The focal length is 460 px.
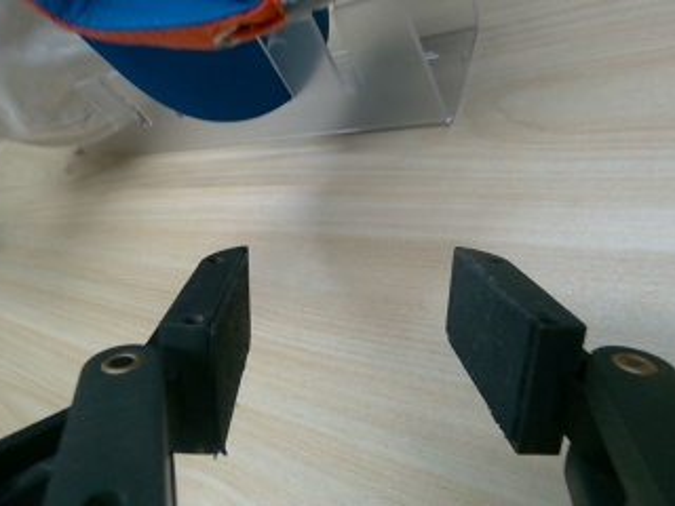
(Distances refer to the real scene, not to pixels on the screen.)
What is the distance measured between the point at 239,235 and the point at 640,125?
0.175 m

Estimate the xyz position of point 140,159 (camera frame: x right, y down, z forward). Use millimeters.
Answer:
(-146, -69, 330)

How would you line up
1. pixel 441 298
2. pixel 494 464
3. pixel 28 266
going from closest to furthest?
pixel 494 464, pixel 441 298, pixel 28 266

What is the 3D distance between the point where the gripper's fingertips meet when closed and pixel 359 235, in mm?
88

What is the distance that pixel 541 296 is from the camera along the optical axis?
0.079 m

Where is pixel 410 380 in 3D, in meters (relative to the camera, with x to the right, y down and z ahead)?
(0.025, 0.044, 0.158)

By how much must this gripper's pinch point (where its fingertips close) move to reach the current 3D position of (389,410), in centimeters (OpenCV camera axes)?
(1.5, 4.7, 4.4)

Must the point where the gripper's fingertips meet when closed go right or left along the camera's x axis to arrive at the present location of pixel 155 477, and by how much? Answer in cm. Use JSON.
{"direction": "left", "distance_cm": 2.1}

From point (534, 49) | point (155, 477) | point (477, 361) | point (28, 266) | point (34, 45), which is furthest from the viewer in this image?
point (28, 266)

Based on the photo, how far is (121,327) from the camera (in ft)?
0.803

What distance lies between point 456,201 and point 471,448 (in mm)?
91

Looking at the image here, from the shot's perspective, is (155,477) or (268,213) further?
(268,213)

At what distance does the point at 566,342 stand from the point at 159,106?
0.841ft

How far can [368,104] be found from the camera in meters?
0.208

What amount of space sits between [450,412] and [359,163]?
0.399ft

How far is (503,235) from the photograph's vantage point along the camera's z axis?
0.554 feet

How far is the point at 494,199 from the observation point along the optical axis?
0.583 feet

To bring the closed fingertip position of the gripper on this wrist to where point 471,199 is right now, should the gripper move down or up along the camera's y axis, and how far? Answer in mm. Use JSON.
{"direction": "up", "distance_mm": 28}

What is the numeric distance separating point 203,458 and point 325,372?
0.062 m

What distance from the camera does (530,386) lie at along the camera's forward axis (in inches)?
2.90

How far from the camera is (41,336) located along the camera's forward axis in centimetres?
27.9

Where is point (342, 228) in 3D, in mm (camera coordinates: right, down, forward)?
(2, -11, 205)

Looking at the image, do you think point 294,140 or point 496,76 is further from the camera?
point 294,140

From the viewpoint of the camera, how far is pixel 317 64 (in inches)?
7.65

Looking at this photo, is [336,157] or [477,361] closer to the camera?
[477,361]

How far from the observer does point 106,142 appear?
1.096 ft

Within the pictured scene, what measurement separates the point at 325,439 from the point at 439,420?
0.135 feet
